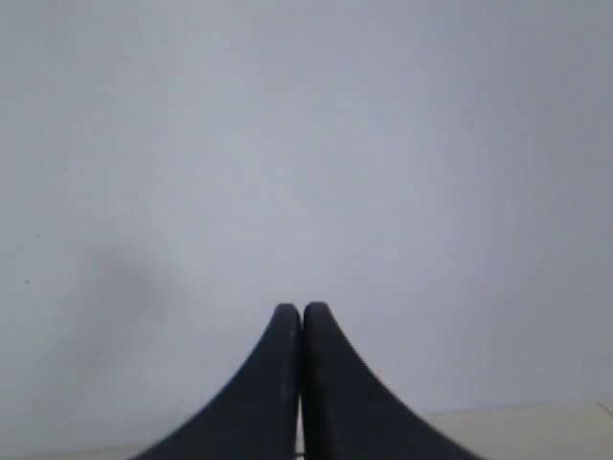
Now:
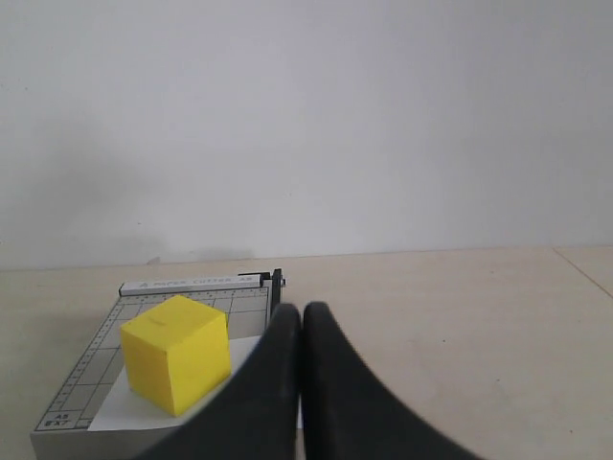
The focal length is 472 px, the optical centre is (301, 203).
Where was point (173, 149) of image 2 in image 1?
[220, 332]
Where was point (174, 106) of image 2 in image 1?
[220, 293]
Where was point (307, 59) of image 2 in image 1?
[336, 244]
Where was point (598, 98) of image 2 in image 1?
[611, 259]
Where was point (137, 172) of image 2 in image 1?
[187, 354]
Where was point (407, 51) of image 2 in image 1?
[424, 231]
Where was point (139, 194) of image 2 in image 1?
[188, 375]
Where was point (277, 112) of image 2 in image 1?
[312, 291]
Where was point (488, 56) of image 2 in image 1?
[499, 230]
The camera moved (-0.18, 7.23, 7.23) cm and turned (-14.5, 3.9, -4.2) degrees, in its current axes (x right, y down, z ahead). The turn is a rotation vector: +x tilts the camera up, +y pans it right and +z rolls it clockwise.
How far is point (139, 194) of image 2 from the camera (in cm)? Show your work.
Match in image 1: (188, 375)
Lens distortion: small
With the camera's turn undone = (188, 375) rotated by (14.5, -3.9, 4.2) degrees = (153, 241)
Disparity in y = 241 - 194 = 47 px
Pixels from centre = 241 - 203 = 38 px
Depth = (focal length * move down - pixels from centre * move ahead) / disparity = (472 * 7.23 - 38 * 7.23) / 47 = (3412.56 - 274.74) / 47 = 3137.82 / 47 = 66.8 cm
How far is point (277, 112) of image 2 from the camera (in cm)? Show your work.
Match in image 1: (312, 291)
Lens distortion: small
With the camera's turn undone = (312, 291) rotated by (14.5, -3.9, 4.2) degrees = (278, 170)
Disparity in y = 170 - 112 = 58 px
Pixels from centre = 170 - 203 = -33 px
Depth = (focal length * move down - pixels from centre * move ahead) / disparity = (472 * 7.23 - (-33) * 7.23) / 58 = (3412.56 - (-238.59)) / 58 = 3651.15 / 58 = 63.0 cm
